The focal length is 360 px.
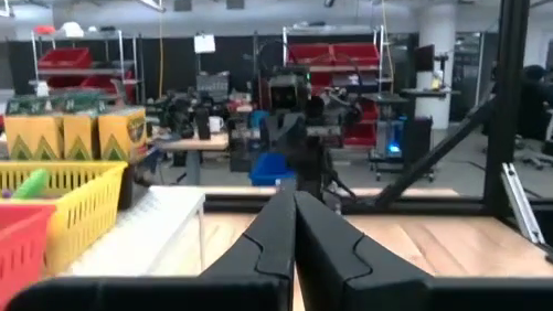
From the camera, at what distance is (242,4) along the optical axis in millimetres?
4526

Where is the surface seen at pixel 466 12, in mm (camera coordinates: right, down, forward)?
(2343, -1770, 4450)

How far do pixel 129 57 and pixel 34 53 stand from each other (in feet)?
3.80

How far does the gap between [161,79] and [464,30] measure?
3.79m

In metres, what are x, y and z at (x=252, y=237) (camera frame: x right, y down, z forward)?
(-0.005, 0.017, 0.075)

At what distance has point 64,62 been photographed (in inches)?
166.29

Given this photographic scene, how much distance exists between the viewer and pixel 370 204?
0.72 metres

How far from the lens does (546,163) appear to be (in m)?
3.83

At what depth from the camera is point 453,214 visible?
721 millimetres

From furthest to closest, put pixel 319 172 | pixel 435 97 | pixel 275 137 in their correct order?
1. pixel 435 97
2. pixel 319 172
3. pixel 275 137

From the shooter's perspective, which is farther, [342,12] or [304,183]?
[342,12]

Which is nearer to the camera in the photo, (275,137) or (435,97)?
(275,137)

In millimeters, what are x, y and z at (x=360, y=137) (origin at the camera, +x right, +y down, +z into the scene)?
(907, -200, 3932)

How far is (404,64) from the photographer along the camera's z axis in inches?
168.20

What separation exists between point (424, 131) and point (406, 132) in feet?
0.59

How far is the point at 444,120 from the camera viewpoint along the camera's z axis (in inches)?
161.58

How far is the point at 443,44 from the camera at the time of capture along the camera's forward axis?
4.41 meters

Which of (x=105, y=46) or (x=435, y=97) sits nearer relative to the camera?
(x=435, y=97)

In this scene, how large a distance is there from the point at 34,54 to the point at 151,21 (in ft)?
4.90

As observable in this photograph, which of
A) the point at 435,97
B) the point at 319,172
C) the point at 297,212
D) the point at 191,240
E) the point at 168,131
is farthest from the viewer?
the point at 435,97

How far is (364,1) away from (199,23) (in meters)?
2.14

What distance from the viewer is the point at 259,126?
1.880 feet

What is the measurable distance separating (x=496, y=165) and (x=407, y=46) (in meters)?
4.06
